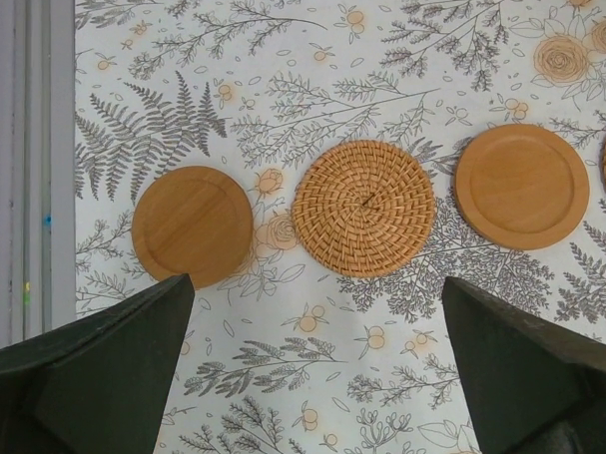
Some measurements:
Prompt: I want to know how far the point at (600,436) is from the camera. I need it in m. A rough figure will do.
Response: approx. 0.06 meters

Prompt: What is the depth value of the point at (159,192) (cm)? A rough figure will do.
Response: approx. 32 centimeters

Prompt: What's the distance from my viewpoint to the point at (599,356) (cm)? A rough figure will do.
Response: approx. 8 centimeters

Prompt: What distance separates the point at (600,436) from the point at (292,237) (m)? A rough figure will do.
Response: approx. 0.25 meters

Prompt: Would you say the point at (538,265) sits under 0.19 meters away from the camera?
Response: no

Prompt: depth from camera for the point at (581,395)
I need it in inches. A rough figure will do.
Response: approx. 3 inches

